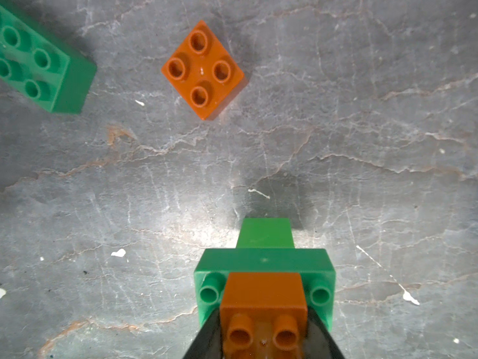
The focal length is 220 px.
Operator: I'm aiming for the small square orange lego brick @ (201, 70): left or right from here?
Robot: Left.
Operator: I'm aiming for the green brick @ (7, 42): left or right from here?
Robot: Left.
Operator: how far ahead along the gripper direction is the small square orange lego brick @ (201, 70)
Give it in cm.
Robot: 6.2 cm.
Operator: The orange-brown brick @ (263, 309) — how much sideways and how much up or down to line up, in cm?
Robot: 0.0 cm left and 1.7 cm up.
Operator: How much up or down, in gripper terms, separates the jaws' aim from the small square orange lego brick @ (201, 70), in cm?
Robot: 9.1 cm up.
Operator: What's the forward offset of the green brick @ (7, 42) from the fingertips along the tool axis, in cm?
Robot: 6.5 cm.
